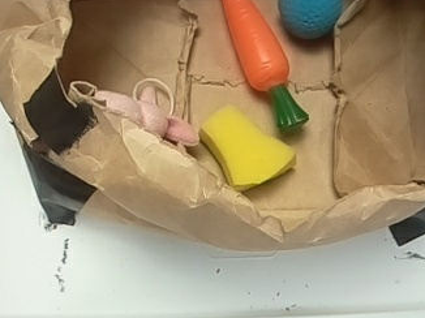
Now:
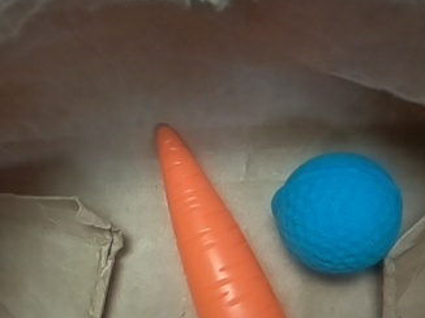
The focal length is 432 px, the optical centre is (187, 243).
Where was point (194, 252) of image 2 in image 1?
[238, 23]
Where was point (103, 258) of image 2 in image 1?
[188, 32]
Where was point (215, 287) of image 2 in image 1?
[248, 35]
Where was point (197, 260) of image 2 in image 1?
[240, 27]
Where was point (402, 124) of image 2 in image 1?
out of view
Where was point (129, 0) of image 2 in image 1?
out of view
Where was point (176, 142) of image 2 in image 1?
out of view
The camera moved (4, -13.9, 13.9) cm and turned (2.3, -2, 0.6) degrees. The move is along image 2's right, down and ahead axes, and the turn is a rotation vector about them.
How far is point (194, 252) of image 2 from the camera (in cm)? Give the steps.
Match in image 1: (238, 23)
Lens distortion: too large to triangulate
Estimated depth ≈ 14.9 cm
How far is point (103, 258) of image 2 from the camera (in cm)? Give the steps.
Match in image 1: (188, 32)
Lens distortion: too large to triangulate
Estimated depth ≈ 16.0 cm
